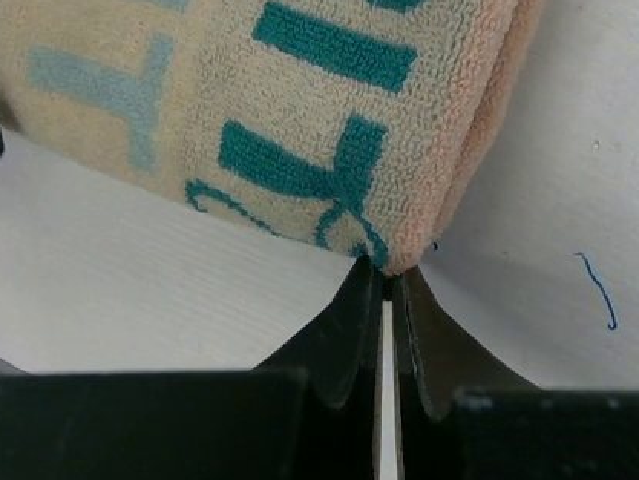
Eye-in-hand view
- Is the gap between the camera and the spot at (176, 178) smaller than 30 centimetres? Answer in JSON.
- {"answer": true}
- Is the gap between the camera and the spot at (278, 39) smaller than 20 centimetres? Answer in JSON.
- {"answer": true}
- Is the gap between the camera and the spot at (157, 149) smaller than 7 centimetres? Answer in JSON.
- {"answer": false}
